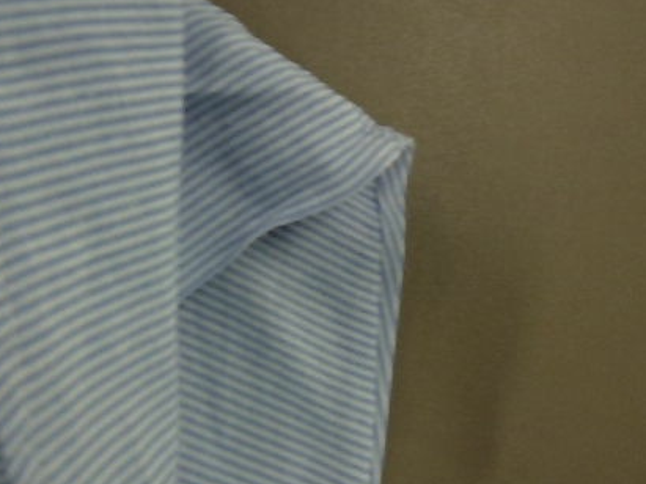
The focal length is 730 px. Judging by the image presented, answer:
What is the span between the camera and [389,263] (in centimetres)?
18.4

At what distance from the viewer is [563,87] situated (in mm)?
204

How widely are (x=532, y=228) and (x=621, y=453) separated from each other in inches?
2.59

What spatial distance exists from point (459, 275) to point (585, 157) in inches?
2.05

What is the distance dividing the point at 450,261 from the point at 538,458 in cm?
5.7

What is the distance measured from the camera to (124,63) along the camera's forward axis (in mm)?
135

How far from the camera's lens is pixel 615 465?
198 millimetres

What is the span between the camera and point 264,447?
17.4cm

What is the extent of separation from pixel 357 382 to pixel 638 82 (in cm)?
12.2

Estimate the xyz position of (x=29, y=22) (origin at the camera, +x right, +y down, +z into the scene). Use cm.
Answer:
(-5.1, -3.8, 12.7)

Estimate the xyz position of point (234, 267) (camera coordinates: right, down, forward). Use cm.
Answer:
(-2.1, 0.6, 17.3)

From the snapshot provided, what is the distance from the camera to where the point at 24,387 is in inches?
4.98

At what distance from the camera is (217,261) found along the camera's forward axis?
0.542 feet

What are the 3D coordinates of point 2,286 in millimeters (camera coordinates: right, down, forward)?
(-55, 8, 125)

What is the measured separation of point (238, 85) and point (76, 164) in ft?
0.14

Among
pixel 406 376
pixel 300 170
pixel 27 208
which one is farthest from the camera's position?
pixel 406 376

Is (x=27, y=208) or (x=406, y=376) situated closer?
(x=27, y=208)

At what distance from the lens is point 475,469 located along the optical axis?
0.19 metres

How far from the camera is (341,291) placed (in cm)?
18.1

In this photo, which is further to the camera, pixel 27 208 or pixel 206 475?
pixel 206 475

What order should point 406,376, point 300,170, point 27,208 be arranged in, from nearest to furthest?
point 27,208 < point 300,170 < point 406,376

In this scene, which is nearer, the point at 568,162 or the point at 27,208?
the point at 27,208

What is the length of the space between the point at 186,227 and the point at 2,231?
44mm
